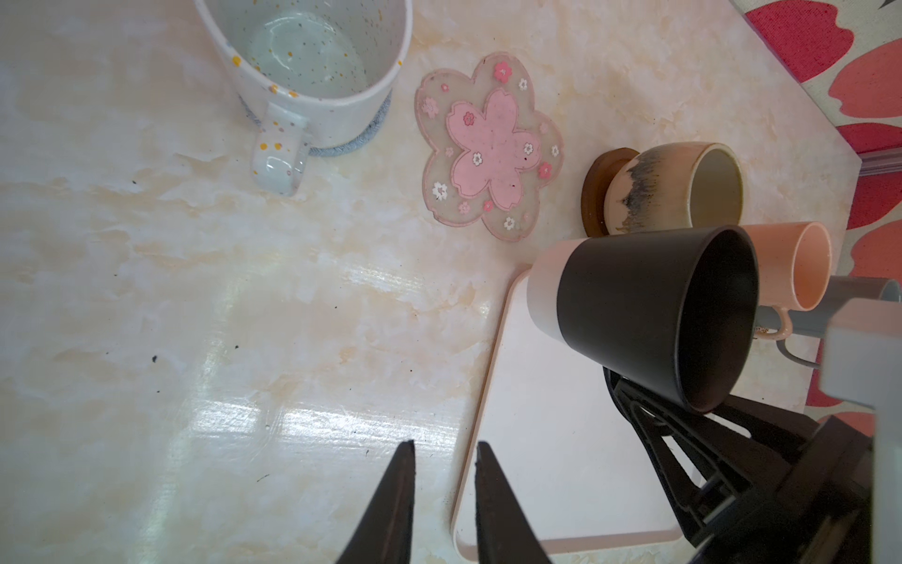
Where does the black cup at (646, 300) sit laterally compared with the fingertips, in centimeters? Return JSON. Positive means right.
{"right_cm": 9.5}

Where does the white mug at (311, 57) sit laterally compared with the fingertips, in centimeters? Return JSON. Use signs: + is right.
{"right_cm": -8.8}

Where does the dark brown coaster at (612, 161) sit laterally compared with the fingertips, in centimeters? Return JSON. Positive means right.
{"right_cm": 18.1}

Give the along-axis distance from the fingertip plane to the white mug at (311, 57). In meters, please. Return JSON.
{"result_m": 0.198}

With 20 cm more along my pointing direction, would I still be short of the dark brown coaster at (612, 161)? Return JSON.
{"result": true}

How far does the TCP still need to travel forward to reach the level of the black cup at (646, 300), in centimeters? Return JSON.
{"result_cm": 6.3}

